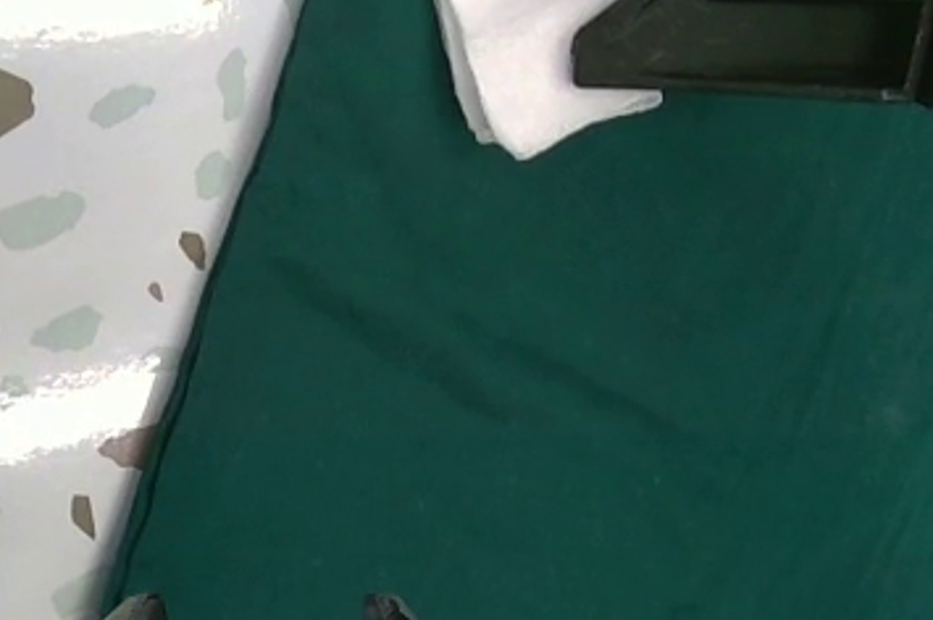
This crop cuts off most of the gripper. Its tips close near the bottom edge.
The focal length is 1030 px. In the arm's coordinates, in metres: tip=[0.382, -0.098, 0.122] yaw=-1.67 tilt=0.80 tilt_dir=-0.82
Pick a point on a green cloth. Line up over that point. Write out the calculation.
Green cloth: at (676, 403)
Where the gripper would land: (10, 432)
Error right in the picture ≈ 0.250 m
Error up in the picture ≈ -0.026 m, ignoring height (the point only appears above the landing spot because of the viewpoint)
Picture right, in the arm's axes = (cos(yaw), sin(yaw)) = (cos(-1.67), sin(-1.67)) = (-0.099, -0.995)
Picture up, in the arm's axes = (-sin(yaw), cos(yaw)) = (0.995, -0.099)
Move = error right * picture right + error up * picture up = 0.250 * (-0.099, -0.995) + (-0.026) * (0.995, -0.099) = (-0.051, -0.246) m
Goal = tip + move = (0.382, -0.098) + (-0.051, -0.246) = (0.331, -0.344) m
Distance to move = sqrt((-0.051)^2 + (-0.246)^2) = 0.251 m
Lined up before the move (within 0.02 m)? 0.251 >= 0.02, so no
